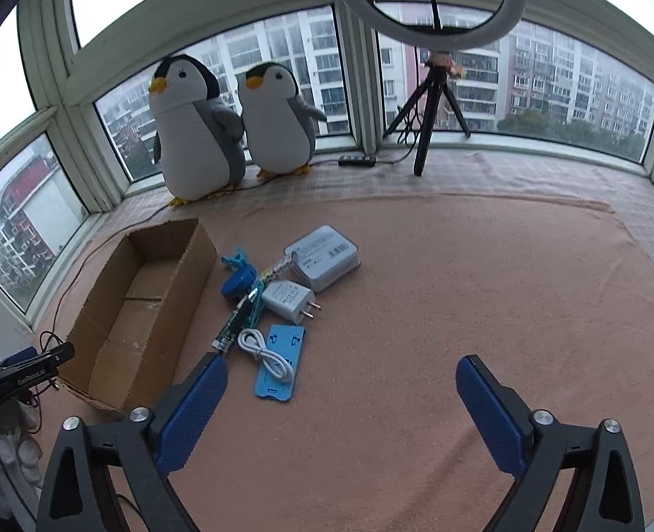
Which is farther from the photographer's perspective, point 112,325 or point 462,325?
point 112,325

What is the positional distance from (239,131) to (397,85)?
0.311 metres

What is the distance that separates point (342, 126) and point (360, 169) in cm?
13.3

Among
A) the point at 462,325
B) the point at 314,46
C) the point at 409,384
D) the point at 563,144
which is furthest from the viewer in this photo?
the point at 563,144

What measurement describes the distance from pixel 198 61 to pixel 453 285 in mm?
554

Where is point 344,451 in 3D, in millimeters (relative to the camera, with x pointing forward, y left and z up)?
(196, -13, -152)

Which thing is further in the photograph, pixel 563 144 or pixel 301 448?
pixel 563 144

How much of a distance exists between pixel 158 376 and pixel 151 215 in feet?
1.407

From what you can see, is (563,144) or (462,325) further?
(563,144)

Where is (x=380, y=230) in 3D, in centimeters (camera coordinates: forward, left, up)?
(36.6, -7.1, 4.7)

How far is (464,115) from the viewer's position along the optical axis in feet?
1.593

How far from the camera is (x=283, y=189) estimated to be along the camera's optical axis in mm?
484

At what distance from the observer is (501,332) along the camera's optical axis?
0.239m

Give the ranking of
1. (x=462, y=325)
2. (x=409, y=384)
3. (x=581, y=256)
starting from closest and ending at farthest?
(x=409, y=384)
(x=462, y=325)
(x=581, y=256)

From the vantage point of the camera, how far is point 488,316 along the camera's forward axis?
0.834ft

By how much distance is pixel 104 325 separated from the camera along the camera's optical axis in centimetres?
31.2

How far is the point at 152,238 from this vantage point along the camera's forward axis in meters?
0.377

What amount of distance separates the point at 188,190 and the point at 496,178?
1.887 ft

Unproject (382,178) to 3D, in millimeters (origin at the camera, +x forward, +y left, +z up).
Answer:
(454, -93, 148)

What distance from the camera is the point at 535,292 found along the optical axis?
25.9 cm

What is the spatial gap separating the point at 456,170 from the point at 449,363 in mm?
362

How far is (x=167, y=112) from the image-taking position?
38.7 cm

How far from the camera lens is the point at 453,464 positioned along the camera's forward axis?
0.169 meters
